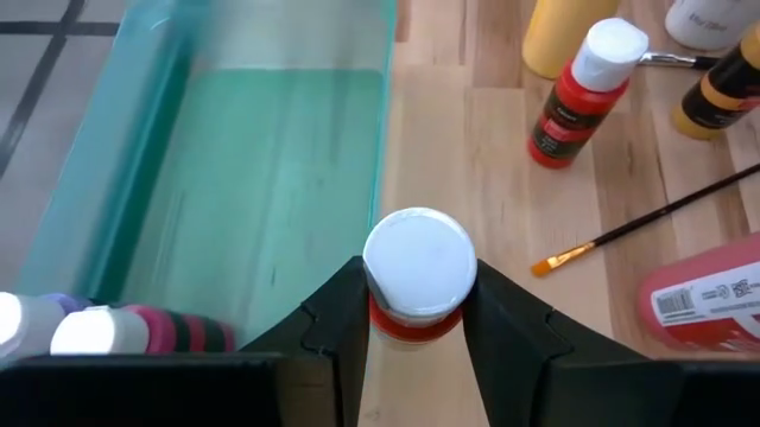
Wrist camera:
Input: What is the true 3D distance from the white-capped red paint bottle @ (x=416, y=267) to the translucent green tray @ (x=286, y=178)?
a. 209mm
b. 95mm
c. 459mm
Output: a
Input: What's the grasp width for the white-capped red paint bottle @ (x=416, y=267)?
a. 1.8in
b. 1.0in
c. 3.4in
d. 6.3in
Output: b
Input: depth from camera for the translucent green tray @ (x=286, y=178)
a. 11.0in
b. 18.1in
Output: a
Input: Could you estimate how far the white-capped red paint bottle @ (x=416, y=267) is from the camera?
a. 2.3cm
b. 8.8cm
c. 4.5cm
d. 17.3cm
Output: b
